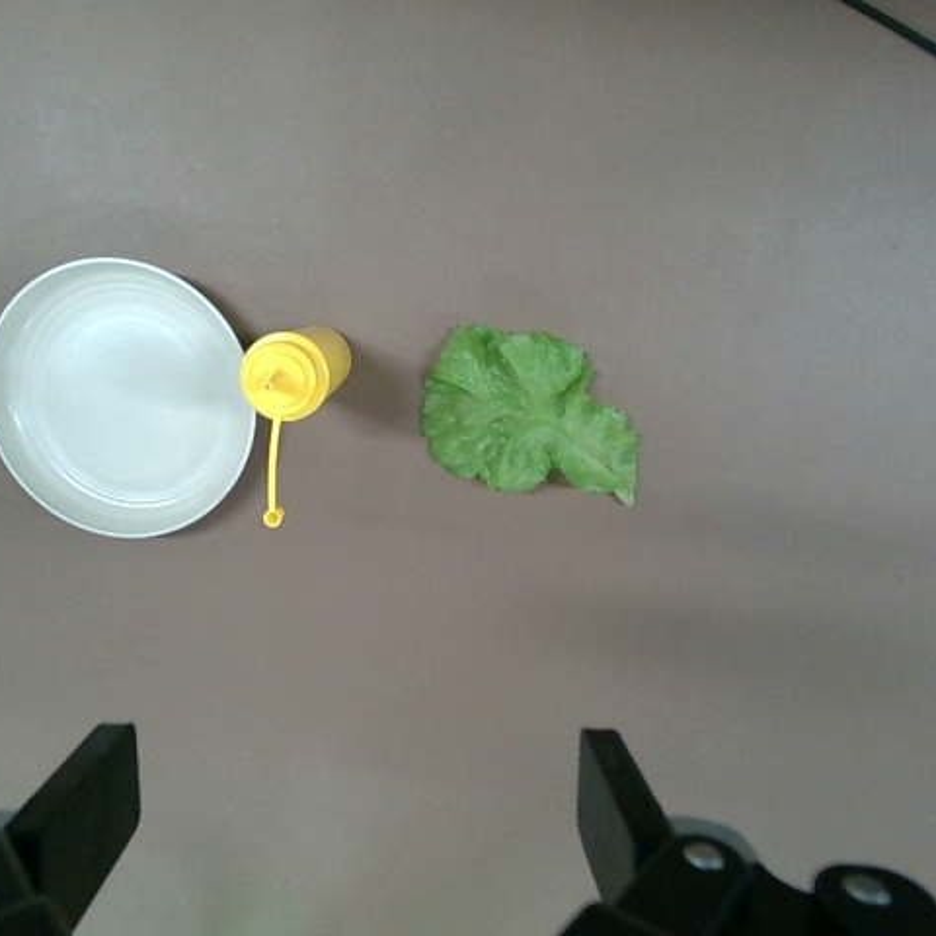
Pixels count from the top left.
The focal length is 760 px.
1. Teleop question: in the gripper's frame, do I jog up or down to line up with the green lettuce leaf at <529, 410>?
Up.
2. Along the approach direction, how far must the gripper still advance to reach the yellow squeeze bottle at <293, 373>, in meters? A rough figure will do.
0.24 meters.
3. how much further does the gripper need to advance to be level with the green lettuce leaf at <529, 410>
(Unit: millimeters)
370 millimeters.
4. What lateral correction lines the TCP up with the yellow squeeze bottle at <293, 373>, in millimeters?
Left by 49 millimeters.
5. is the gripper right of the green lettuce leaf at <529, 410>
No.
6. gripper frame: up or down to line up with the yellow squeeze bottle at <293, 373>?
Up.
